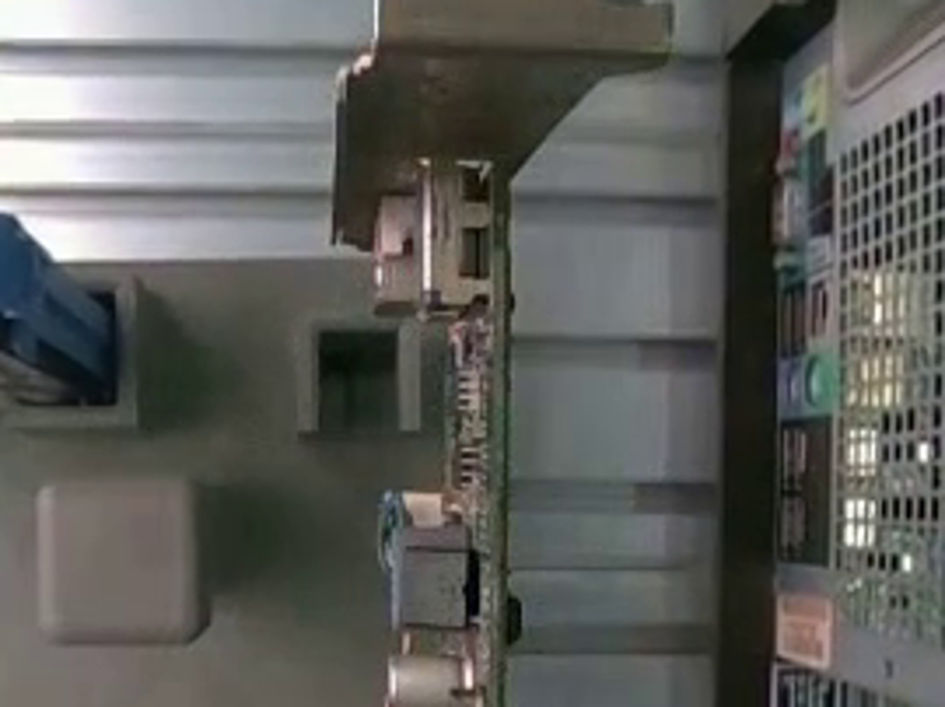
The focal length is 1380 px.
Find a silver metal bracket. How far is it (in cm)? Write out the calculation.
Pixel: (495, 22)
Edge pixels: (372, 46), (648, 68)
Apparent size = √((648 - 372)² + (68 - 46)²) = 277 px
Actual size ≈ 2.3 cm
Distance from the camera = focal length × actual size / apparent size = 1380 × 2.3 / 277 = 11.5 cm
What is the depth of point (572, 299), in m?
0.384
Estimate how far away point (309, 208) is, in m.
0.382
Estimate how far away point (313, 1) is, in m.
0.380
